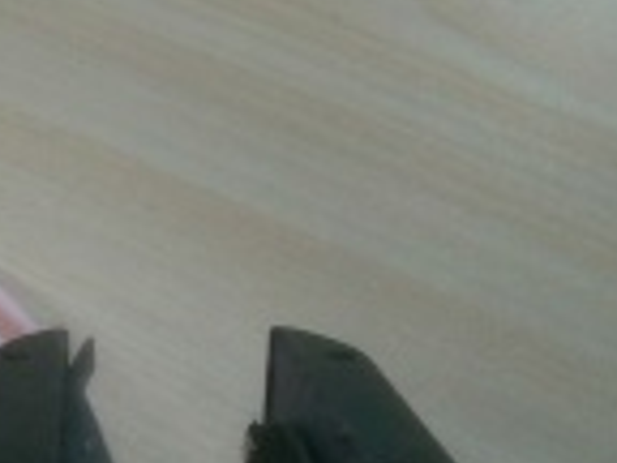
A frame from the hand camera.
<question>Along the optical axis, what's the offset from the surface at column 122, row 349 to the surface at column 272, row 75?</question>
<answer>31 millimetres</answer>
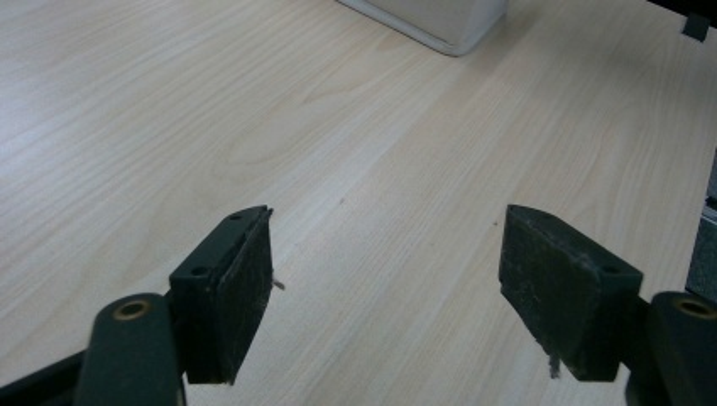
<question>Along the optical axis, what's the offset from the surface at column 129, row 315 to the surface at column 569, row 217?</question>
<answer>165 millimetres</answer>
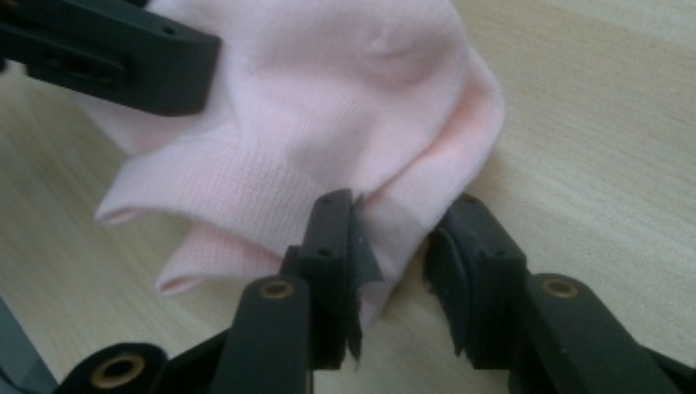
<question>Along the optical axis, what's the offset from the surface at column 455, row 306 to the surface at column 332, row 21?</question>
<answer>24 millimetres</answer>
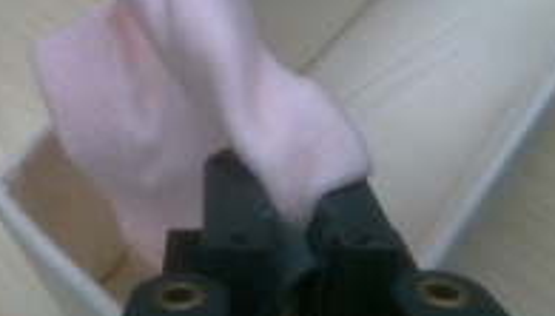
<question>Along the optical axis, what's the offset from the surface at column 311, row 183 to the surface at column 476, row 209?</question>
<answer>70 millimetres</answer>
